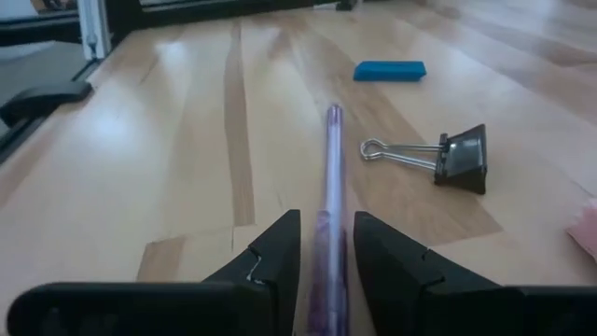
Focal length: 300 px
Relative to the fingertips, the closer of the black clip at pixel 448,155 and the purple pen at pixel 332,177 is the purple pen.
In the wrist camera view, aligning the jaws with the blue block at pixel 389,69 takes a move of 57 mm to the right and 47 mm up.
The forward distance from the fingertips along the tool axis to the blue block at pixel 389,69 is 143 mm.
